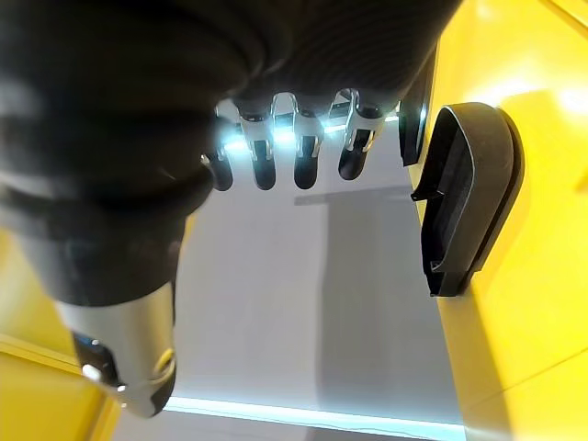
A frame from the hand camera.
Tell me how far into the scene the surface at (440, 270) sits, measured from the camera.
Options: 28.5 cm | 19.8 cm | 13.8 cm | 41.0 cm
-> 41.0 cm
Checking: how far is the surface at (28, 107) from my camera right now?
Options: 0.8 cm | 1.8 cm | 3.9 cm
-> 3.9 cm
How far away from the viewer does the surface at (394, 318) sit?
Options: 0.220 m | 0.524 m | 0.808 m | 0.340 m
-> 0.808 m
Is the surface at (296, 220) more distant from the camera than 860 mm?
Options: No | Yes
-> Yes
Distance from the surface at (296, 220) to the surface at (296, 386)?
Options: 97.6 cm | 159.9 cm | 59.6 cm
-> 59.6 cm
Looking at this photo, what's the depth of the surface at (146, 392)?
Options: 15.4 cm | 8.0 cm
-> 8.0 cm
